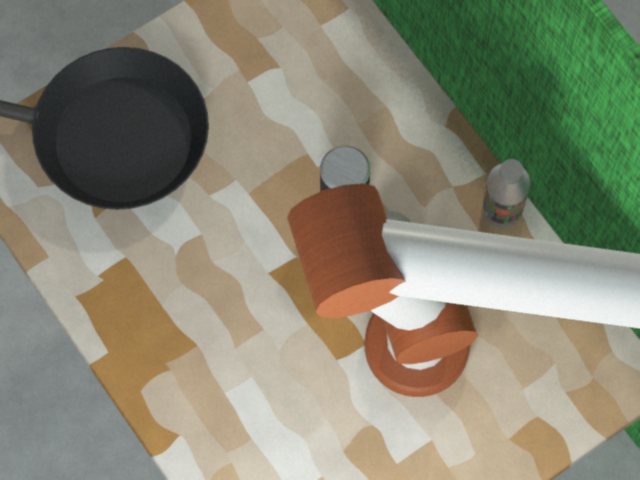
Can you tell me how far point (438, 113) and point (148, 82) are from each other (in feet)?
1.33

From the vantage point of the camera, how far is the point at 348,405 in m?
2.60

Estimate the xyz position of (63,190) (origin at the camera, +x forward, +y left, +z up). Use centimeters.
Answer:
(265.0, 34.3, 6.6)

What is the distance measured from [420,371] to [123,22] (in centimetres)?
134.6

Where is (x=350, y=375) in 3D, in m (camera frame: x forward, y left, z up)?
(2.609, -0.040, -0.179)

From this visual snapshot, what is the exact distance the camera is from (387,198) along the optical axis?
2.69m

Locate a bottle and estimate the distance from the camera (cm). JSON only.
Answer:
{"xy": [506, 194], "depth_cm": 258.0}

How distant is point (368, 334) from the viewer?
259.1 cm

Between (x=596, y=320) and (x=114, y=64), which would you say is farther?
(x=114, y=64)

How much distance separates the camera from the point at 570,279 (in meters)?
2.15

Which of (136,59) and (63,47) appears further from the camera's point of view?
(63,47)

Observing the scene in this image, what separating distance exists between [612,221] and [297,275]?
504 millimetres

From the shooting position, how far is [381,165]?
2710mm

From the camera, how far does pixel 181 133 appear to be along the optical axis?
2.72 m

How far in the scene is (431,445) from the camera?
8.452ft

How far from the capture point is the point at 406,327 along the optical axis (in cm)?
238.4

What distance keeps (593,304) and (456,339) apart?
299 millimetres

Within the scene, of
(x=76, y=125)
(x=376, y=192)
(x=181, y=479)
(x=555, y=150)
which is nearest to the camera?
(x=376, y=192)
